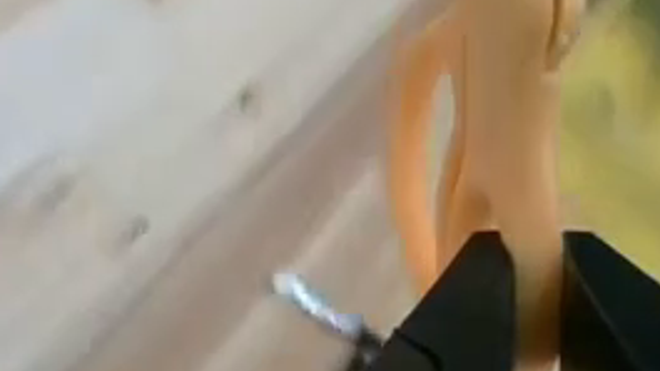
Please tell me the depth of the orange-handled scissors at pixel (499, 103) as seen from the camera. Measure in centimetres. A rough figure will do.
~10 centimetres
Find which of the spot at (377, 38) and the spot at (202, 195) lies farther from the camera.
the spot at (377, 38)
depth of the spot at (334, 295)
Measure in centimetres. A rough figure will do.
~32 centimetres
Estimate the distance from the camera to the spot at (501, 31). Measure in centimetres. A rough figure will do.
~10 centimetres
How far off is the spot at (58, 90) from whoever took this picture, in centimetres? A rough figure will do.
~30 centimetres
